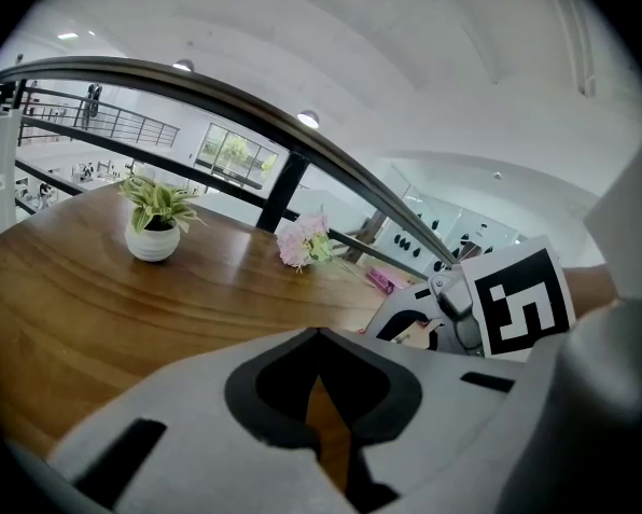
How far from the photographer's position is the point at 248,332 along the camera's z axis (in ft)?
0.46

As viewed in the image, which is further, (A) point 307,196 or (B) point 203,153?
(B) point 203,153

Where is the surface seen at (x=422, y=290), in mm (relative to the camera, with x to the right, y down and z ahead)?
(100, 34, 144)

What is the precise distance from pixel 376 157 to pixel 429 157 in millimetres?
1226

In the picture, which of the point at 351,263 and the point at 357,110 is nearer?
the point at 351,263

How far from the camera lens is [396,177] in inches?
133.60

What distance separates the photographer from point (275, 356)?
0.07 m

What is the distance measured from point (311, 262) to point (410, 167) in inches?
157.86

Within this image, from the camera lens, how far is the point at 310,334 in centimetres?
10.2

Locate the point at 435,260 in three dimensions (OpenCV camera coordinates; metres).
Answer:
(2.476, 0.095, 3.113)

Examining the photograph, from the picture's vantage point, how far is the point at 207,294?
14.8 centimetres

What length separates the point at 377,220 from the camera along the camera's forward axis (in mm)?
2323

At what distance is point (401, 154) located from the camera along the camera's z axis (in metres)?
2.26

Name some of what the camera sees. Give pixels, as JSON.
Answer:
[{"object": "green plant", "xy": [152, 234]}]

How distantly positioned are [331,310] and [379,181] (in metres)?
0.45

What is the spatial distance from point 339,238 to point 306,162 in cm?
29.0

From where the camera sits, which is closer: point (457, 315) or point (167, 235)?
point (457, 315)

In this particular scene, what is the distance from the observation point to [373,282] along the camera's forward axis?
1.589ft
